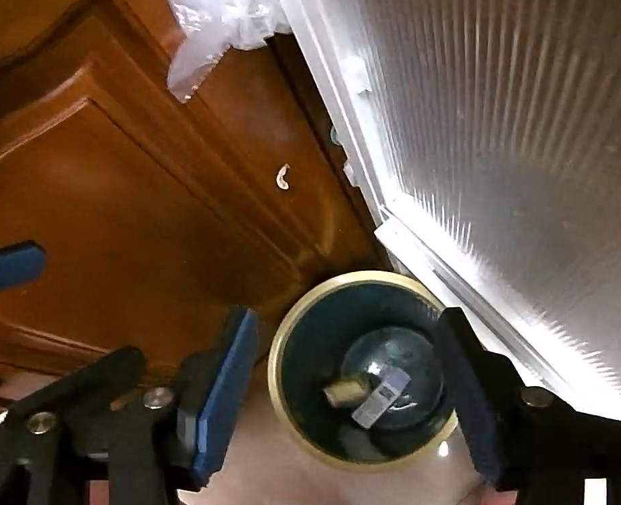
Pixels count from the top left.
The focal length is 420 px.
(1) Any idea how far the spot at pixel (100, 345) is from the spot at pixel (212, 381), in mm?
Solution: 304
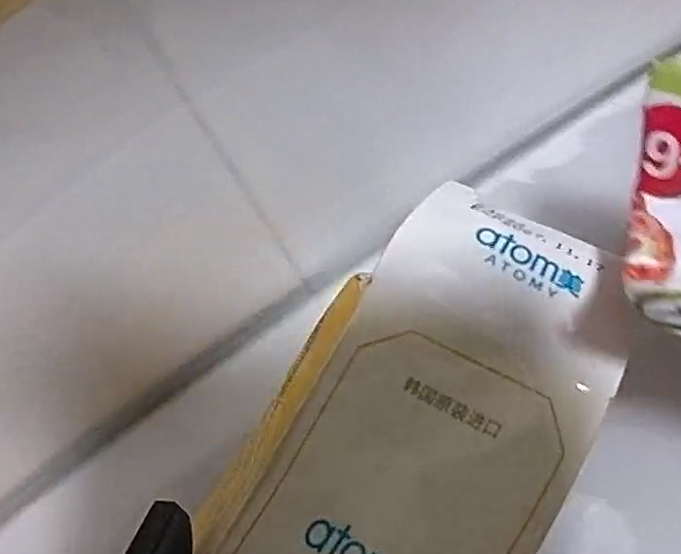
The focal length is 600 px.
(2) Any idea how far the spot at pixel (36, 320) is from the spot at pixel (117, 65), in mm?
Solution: 71
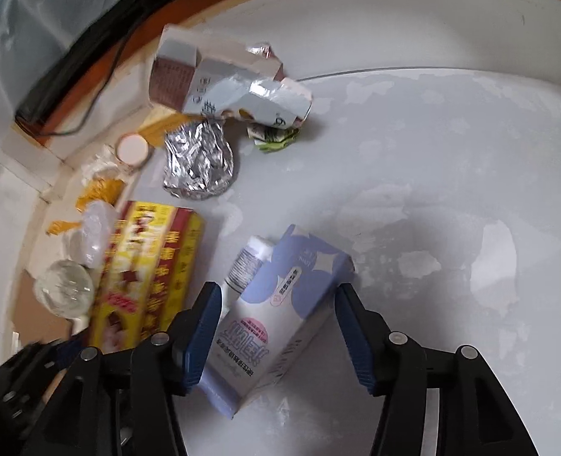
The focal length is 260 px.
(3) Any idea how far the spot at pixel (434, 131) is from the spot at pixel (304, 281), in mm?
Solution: 153
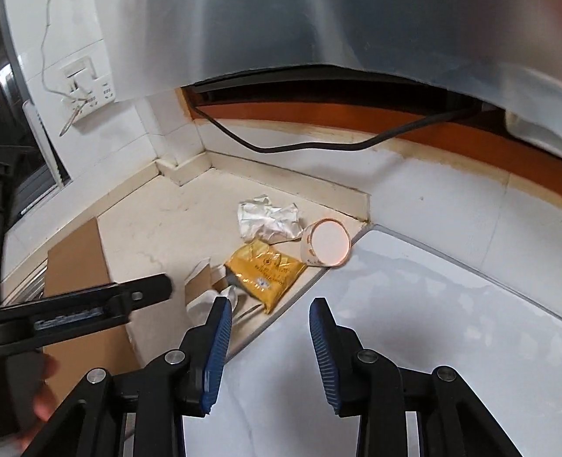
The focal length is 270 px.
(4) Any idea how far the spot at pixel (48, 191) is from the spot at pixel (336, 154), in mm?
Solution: 717
